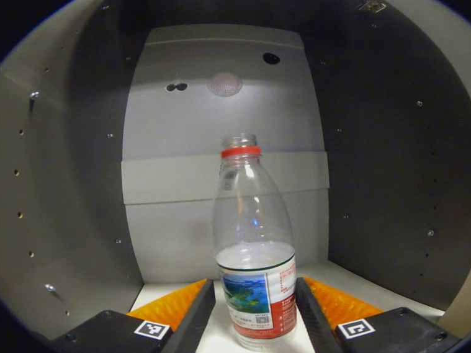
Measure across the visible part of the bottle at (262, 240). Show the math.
Real size ≈ 5.9 cm
Endpoints: (214, 247), (292, 236)
Size in the image = √((292 − 214)² + (247 − 236)²) = 79 px
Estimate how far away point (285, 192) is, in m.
0.335
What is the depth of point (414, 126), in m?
0.158
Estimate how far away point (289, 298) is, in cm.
13.4
